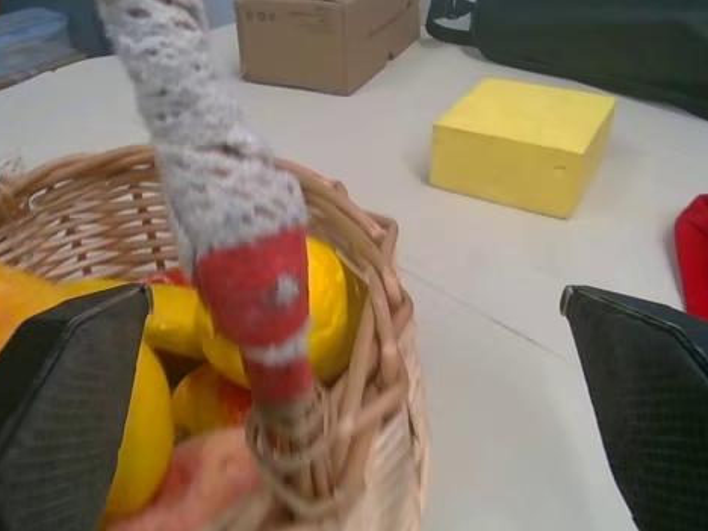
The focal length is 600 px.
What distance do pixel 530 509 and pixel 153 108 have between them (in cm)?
20.6

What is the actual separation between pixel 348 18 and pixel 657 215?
322 millimetres

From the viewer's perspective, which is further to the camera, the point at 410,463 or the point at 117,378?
the point at 410,463

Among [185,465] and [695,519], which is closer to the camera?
[695,519]

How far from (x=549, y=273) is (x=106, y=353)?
0.313 metres

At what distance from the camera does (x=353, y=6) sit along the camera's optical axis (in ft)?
1.817

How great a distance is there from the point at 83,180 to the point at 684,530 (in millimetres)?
239

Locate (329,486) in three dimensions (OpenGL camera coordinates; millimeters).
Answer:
(-5, -42, -114)

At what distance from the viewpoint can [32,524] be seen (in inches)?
2.31

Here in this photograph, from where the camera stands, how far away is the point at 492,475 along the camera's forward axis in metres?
0.237

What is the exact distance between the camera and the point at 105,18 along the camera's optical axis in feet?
0.246

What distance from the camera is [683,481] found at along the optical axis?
0.235ft

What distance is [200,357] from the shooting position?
213mm

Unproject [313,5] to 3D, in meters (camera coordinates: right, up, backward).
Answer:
(-0.037, 0.241, -0.551)

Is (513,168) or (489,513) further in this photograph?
(513,168)

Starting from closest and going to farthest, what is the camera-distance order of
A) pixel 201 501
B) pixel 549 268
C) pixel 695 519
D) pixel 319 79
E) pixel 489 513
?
pixel 695 519, pixel 201 501, pixel 489 513, pixel 549 268, pixel 319 79

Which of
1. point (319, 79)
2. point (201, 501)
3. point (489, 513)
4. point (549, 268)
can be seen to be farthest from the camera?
point (319, 79)

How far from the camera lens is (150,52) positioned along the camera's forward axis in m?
0.075

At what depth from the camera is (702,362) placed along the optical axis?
71 millimetres

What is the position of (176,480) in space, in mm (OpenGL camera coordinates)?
(-51, -61, -167)

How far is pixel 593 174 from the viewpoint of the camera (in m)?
0.435
